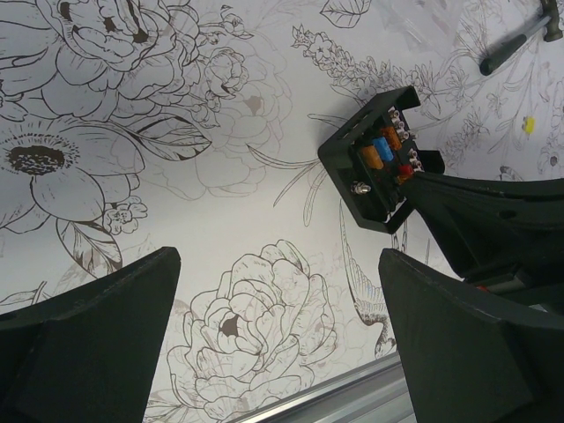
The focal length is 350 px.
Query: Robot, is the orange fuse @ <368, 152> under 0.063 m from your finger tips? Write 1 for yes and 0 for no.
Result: 0
